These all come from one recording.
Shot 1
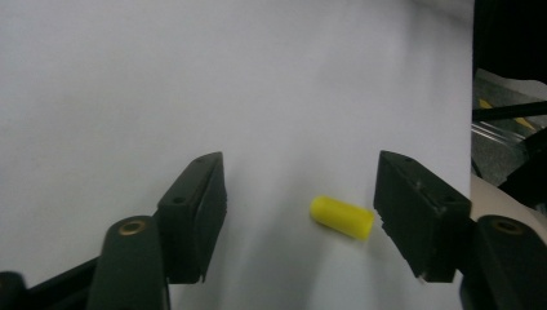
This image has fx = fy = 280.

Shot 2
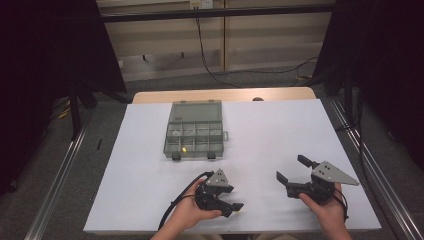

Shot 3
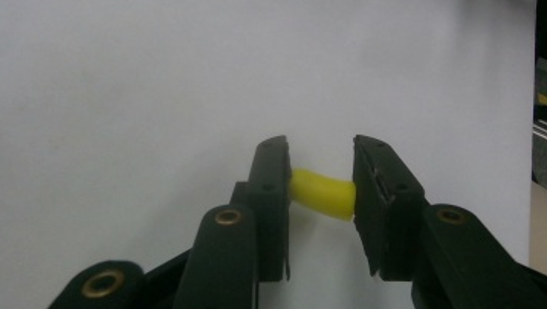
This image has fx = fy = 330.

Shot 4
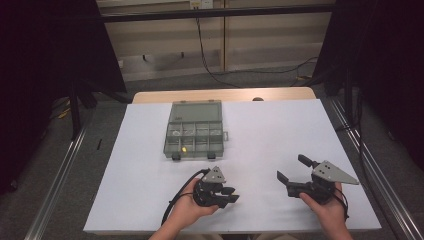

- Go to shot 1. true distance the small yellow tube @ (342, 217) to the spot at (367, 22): 157 mm
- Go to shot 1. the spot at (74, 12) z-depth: 154 mm
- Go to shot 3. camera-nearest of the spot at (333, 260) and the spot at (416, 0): the spot at (333, 260)
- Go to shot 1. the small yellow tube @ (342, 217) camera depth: 115 mm
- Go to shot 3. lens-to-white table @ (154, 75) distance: 143 mm
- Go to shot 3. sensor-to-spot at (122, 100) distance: 135 mm
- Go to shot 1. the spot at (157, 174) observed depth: 117 mm
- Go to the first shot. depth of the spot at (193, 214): 67 mm
